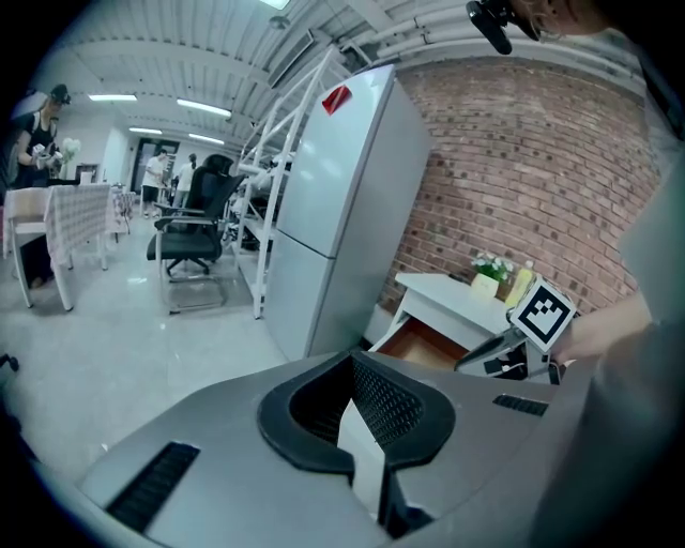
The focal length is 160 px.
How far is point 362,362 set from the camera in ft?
0.290

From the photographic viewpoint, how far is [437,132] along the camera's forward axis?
0.777 m

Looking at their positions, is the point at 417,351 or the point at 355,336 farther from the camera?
the point at 355,336

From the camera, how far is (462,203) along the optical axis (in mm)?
737

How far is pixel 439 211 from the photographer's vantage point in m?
0.833

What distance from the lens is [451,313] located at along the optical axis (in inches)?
13.05

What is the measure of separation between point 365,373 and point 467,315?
11.27 inches

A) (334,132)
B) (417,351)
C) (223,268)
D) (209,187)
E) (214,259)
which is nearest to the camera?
(417,351)

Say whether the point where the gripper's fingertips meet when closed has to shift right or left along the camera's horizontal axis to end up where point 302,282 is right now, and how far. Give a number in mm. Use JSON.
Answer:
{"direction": "left", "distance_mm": 204}

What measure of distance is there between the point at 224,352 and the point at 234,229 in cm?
191.4

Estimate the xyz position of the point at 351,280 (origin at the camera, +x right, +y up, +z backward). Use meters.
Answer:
(0.021, -0.039, -0.748)

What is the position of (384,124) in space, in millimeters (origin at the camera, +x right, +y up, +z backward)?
(145, 569, -485)

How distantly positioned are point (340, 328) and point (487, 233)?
92.6 cm

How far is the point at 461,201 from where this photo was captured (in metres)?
0.741

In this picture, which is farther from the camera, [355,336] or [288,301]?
[355,336]

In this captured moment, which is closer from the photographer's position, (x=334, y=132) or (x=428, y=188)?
(x=334, y=132)

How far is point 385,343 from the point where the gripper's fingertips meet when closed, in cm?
32.6

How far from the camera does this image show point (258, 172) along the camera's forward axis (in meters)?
1.075

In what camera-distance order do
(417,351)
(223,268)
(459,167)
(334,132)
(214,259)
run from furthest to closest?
(223,268) > (214,259) > (459,167) > (334,132) > (417,351)

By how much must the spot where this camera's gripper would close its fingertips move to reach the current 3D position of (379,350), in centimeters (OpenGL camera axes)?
(7.4, -14.6, -27.5)

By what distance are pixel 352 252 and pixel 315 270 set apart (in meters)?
0.172

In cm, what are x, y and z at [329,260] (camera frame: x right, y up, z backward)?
(-6.7, 4.4, -59.5)

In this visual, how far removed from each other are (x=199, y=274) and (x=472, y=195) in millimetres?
2247

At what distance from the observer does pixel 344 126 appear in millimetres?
514

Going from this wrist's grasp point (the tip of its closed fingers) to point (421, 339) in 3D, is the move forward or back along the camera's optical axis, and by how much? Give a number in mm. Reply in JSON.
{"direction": "forward", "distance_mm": 376}

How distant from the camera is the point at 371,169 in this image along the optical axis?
54.6 cm

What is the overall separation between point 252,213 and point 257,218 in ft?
0.374
